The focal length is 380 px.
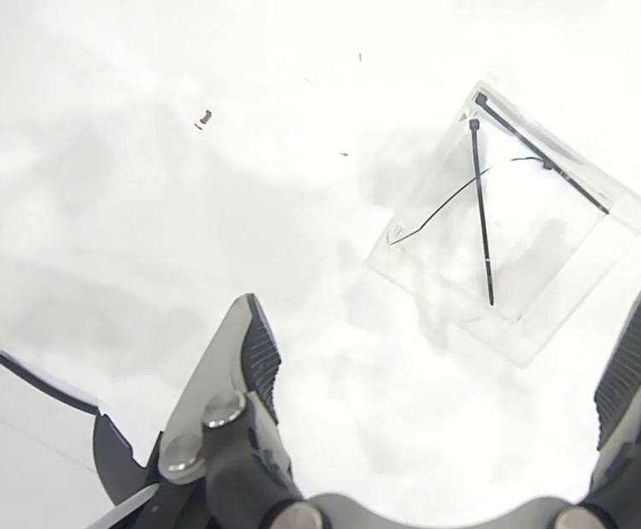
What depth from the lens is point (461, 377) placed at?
0.215 m

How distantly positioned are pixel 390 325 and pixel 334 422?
0.082 metres

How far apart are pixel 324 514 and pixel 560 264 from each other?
0.175 meters

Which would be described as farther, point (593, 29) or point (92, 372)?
point (92, 372)

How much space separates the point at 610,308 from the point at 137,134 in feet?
0.912

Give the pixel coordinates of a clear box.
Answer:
(587,250)

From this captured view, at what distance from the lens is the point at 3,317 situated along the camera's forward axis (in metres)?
0.324

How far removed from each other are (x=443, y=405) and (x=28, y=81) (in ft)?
0.966

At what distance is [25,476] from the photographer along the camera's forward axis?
1.569 meters

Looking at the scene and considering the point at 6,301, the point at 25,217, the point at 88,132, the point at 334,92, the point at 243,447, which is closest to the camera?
the point at 243,447

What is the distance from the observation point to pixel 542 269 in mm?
180

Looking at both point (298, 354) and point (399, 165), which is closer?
point (399, 165)

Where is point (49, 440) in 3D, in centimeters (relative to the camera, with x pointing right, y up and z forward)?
(-77.5, -54.3, 147.3)

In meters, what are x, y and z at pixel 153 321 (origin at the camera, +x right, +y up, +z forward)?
(-0.098, -0.037, 0.285)

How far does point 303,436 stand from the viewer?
10.63 inches

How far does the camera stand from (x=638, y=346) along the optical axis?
2.67 inches

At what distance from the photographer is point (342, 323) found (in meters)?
0.236

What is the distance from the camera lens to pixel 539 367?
195 mm
